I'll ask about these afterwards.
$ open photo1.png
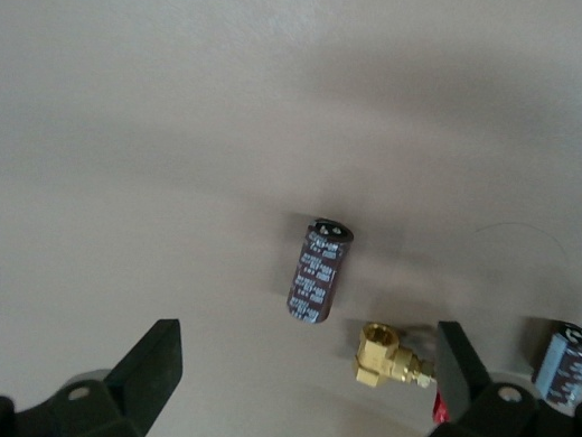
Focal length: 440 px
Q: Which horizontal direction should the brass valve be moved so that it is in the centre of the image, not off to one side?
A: left
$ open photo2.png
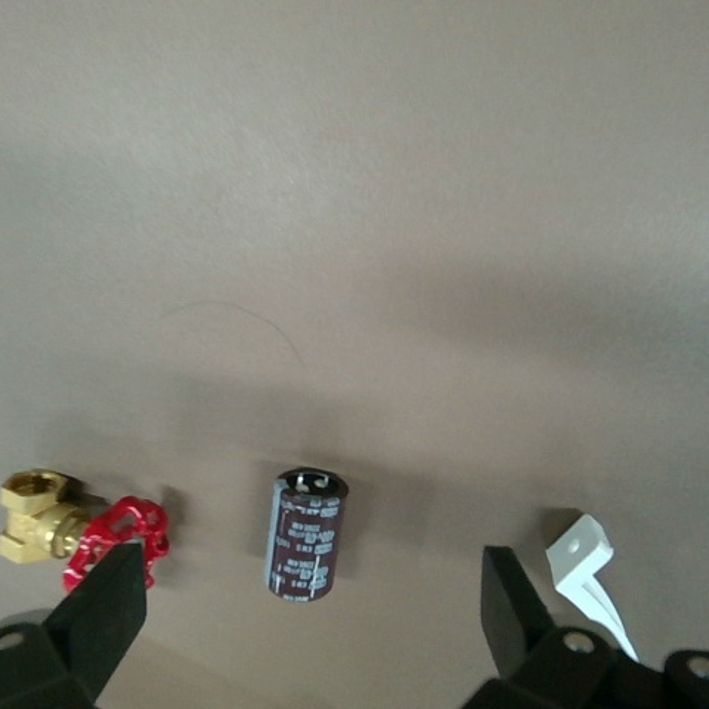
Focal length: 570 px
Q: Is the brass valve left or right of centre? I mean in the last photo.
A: left
